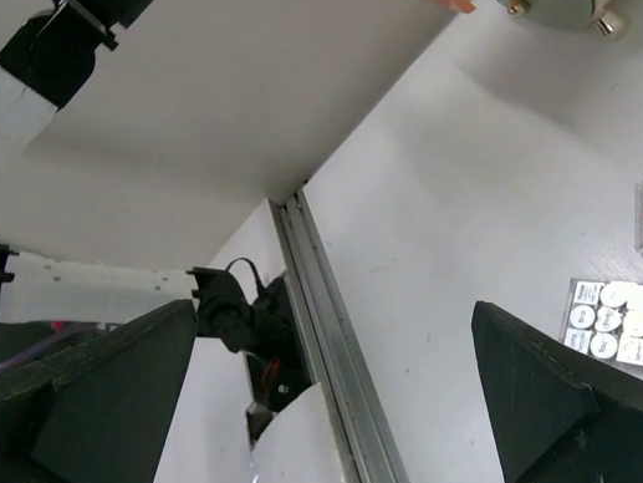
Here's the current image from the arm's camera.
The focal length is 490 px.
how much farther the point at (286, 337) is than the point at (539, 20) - 13 cm
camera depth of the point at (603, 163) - 43 cm
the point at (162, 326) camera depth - 13 cm
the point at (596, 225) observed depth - 41 cm
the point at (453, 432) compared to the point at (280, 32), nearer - The point at (453, 432)
